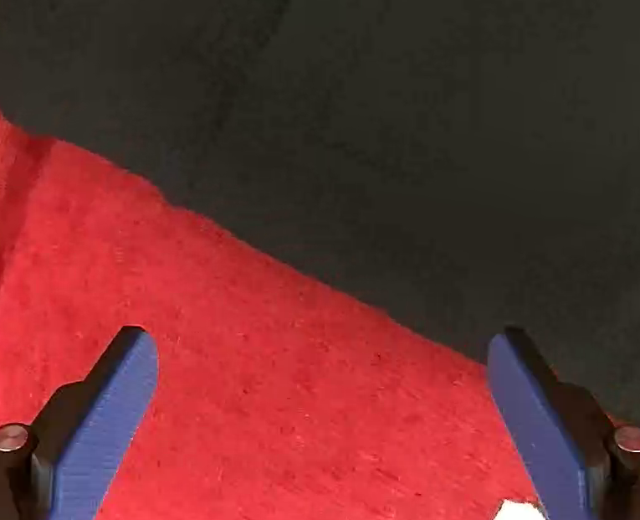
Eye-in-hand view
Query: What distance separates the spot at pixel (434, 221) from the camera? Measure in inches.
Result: 5.1 inches
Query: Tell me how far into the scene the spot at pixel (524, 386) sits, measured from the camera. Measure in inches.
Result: 3.6 inches
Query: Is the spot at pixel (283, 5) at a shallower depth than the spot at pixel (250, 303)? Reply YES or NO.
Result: YES
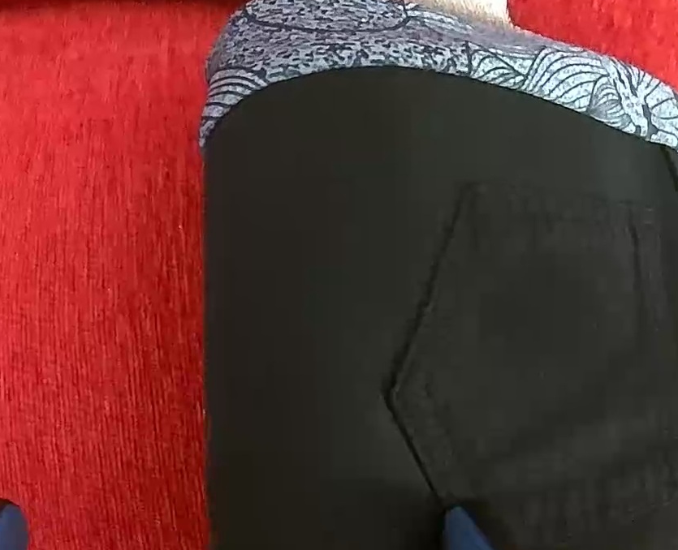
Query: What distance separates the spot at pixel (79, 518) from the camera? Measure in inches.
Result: 4.8 inches
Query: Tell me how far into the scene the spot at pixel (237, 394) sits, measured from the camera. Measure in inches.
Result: 4.2 inches
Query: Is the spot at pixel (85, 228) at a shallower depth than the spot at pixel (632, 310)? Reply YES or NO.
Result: NO
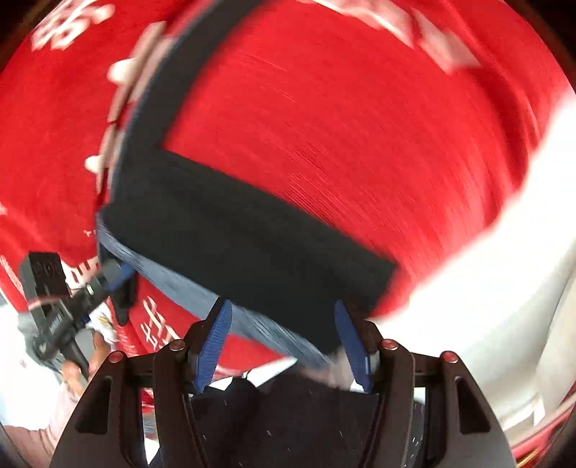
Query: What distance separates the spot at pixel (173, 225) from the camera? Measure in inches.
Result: 8.0 inches
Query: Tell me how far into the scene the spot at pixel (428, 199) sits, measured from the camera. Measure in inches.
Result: 4.6 inches
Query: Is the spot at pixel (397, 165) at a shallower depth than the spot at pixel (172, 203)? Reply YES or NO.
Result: YES
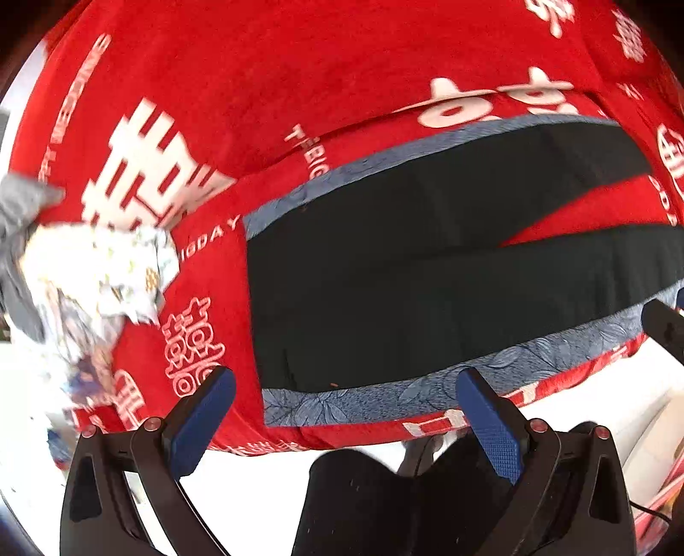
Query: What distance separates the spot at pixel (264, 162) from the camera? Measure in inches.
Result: 17.7 inches
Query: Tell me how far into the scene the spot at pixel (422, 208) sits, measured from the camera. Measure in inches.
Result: 12.9 inches
